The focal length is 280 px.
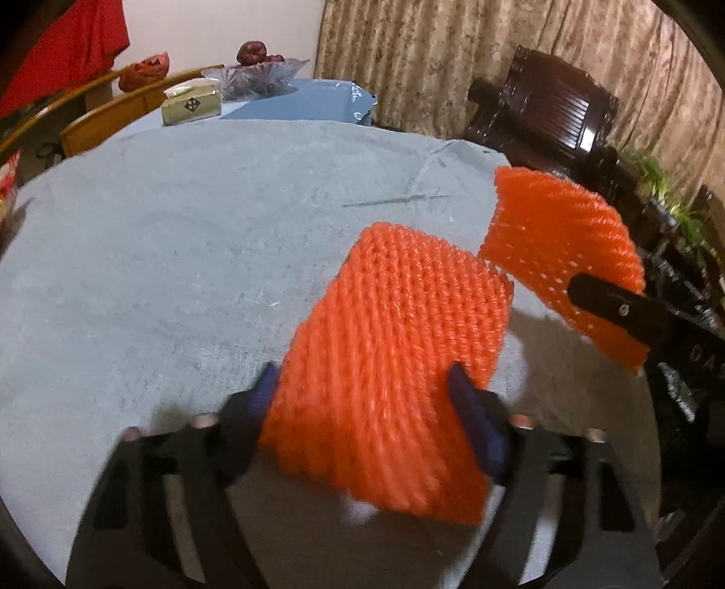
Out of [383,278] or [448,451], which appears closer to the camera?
[448,451]

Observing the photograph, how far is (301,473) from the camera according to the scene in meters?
0.091

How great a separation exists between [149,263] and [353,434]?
17.2 centimetres

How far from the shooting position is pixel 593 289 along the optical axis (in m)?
0.106

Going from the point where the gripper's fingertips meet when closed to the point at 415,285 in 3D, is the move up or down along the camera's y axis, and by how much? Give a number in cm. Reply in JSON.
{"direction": "up", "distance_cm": 4.1}

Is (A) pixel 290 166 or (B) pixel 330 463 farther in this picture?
(A) pixel 290 166

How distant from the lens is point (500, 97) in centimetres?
84.2

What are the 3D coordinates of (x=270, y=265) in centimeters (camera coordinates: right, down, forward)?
(-5.8, -1.9, 16.3)

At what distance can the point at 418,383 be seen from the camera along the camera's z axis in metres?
0.106

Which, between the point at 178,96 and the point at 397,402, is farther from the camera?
the point at 178,96

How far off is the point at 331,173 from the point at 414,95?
6.655 feet

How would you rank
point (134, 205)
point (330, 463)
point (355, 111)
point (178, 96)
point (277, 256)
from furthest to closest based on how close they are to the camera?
1. point (355, 111)
2. point (178, 96)
3. point (134, 205)
4. point (277, 256)
5. point (330, 463)

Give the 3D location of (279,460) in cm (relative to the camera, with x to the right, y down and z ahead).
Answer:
(-3.3, 6.4, 9.2)

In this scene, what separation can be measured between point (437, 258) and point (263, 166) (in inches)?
7.98

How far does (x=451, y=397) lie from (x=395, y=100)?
2.279m

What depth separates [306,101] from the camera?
0.470 meters

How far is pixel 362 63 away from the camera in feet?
5.297

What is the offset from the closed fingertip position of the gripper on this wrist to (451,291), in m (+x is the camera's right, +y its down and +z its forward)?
(0.042, -0.038, 0.001)

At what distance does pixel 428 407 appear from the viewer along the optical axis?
100mm

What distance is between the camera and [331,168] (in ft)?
0.819

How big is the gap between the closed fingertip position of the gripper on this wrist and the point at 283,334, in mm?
44

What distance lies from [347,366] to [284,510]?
0.220 ft

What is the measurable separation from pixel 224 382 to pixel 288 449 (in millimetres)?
47

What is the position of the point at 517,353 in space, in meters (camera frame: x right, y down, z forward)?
(0.088, 0.033, 0.143)

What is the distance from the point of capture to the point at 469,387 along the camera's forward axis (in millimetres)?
91

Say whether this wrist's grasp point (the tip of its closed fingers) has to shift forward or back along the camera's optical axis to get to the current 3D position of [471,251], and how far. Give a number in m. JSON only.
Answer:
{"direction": "forward", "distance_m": 0.064}

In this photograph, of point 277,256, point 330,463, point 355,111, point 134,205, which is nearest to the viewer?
point 330,463
